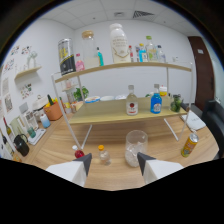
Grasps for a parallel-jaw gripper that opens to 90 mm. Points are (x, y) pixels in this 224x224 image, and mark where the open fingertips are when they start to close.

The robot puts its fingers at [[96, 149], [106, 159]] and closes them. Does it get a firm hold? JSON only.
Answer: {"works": true}

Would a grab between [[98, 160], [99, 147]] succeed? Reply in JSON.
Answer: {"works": true}

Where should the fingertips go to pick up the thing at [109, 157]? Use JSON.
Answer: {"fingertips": [[97, 156], [109, 149]]}

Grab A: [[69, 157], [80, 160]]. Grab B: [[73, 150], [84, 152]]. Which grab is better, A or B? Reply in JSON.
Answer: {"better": "B", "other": "misses"}

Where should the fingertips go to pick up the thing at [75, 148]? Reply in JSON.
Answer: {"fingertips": [[73, 155], [82, 150]]}

